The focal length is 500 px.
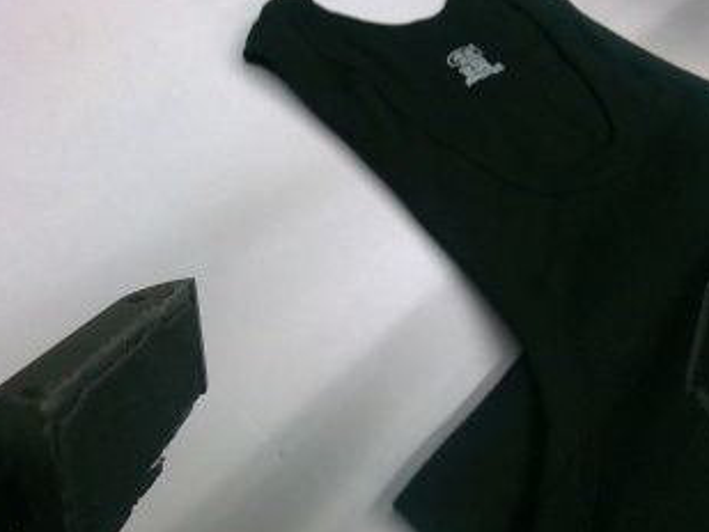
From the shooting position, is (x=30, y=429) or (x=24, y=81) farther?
(x=24, y=81)

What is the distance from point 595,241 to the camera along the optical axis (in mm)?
213

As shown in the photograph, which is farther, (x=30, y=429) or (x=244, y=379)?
(x=244, y=379)

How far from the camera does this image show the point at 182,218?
190 mm

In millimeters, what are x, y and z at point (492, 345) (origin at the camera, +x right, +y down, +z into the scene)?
(52, 30, 185)

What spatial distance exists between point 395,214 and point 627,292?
104mm

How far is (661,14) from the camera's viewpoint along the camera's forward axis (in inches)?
12.97

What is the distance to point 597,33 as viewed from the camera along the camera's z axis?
11.50 inches

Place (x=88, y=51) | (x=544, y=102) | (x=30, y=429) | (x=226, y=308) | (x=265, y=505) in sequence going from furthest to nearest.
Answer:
(x=544, y=102)
(x=88, y=51)
(x=226, y=308)
(x=265, y=505)
(x=30, y=429)

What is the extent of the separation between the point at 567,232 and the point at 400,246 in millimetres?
78

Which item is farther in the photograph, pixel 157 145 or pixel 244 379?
pixel 157 145

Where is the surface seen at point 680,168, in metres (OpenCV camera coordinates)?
(0.172, -0.052, 0.246)

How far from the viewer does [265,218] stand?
0.642 ft

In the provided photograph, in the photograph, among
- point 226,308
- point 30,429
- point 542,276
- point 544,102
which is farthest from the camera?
point 544,102

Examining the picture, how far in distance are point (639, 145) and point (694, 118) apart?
0.054m

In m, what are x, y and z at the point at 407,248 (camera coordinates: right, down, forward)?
(0.022, -0.007, 0.199)

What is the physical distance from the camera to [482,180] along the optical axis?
0.220 meters

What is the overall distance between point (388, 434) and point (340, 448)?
0.016m

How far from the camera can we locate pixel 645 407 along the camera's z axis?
17.8 centimetres

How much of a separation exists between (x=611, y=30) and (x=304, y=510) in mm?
317

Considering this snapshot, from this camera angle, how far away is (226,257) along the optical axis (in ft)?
0.608

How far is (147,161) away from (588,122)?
21.3cm

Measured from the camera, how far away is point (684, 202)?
234 millimetres
